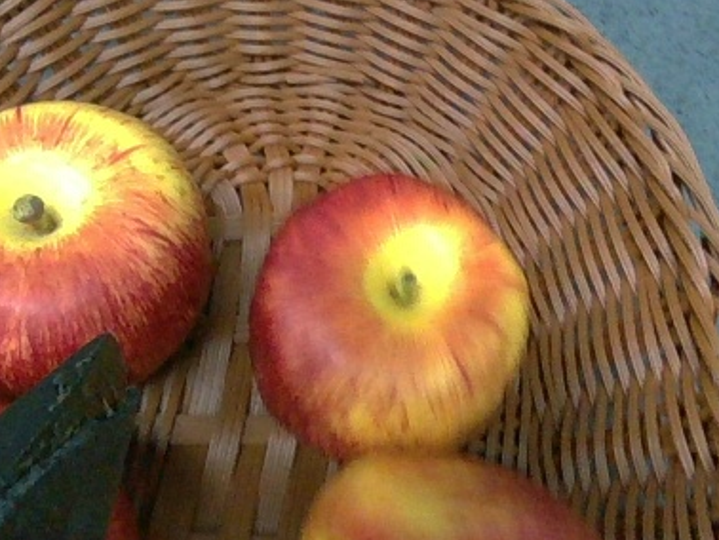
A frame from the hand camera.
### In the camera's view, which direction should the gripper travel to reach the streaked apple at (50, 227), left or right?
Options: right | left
left

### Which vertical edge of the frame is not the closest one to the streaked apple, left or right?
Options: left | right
right

